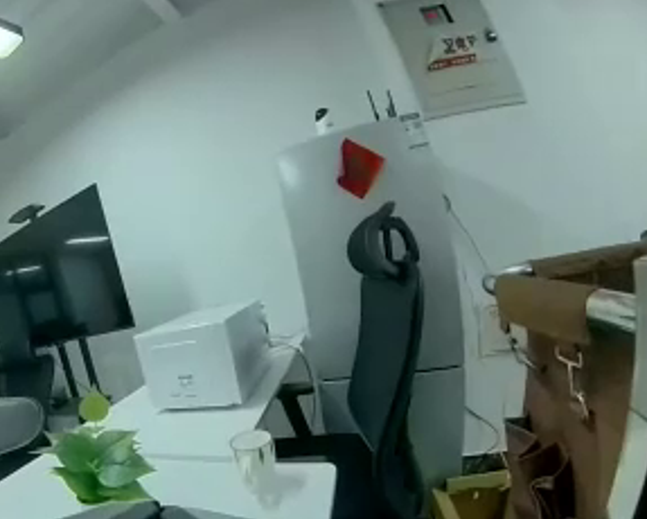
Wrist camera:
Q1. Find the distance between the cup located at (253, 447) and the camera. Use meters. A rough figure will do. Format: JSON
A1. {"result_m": 0.51}

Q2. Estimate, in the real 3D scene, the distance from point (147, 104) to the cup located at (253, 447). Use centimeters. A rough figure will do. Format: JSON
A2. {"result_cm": 202}

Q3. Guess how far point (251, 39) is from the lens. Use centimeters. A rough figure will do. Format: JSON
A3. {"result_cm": 178}

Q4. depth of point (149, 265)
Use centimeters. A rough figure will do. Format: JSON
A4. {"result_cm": 184}

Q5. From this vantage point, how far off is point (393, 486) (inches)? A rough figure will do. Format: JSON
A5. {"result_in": 29}

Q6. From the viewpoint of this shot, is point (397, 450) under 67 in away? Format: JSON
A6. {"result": true}

